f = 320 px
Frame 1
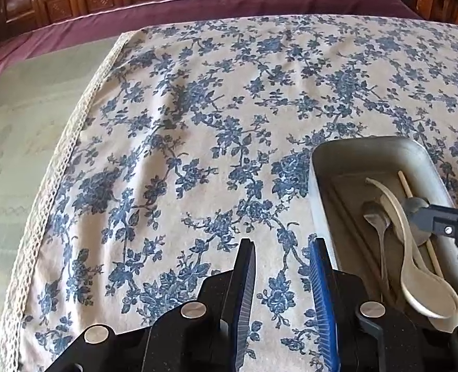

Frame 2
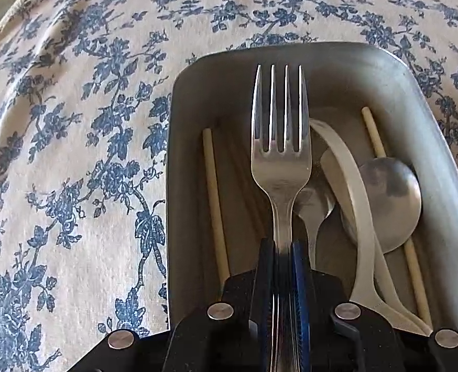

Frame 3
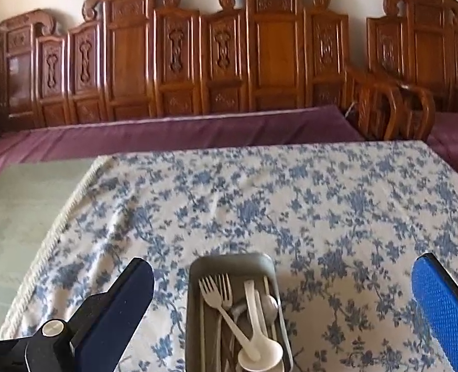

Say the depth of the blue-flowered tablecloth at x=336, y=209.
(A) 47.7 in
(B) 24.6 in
(B) 24.6 in
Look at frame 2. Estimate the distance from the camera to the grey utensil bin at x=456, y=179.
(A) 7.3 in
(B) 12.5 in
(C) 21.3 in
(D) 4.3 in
(D) 4.3 in
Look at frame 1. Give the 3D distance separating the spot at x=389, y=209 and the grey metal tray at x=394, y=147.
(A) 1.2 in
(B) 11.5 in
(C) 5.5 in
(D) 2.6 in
(D) 2.6 in
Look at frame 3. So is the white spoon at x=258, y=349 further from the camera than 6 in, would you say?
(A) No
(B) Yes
(B) Yes
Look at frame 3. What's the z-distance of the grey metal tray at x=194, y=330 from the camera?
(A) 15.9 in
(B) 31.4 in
(A) 15.9 in
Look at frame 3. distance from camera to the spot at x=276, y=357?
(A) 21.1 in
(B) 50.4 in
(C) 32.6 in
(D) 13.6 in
(D) 13.6 in
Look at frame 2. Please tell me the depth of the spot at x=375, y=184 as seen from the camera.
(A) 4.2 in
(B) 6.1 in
(B) 6.1 in
